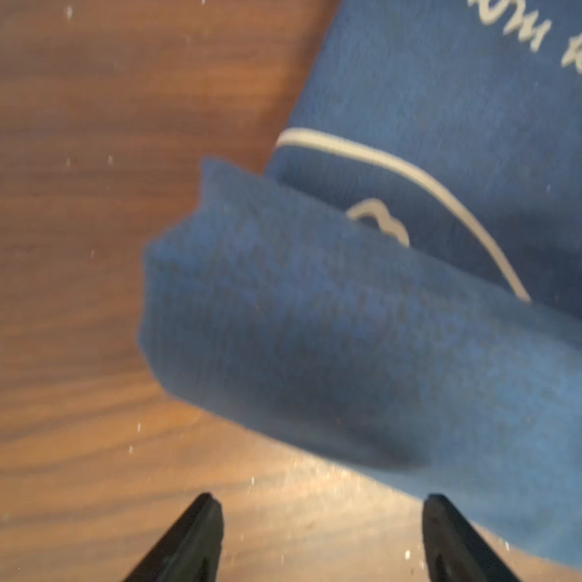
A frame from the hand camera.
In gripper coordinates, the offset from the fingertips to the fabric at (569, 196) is 11.3cm right, 6.1cm up and 8.9cm forward.
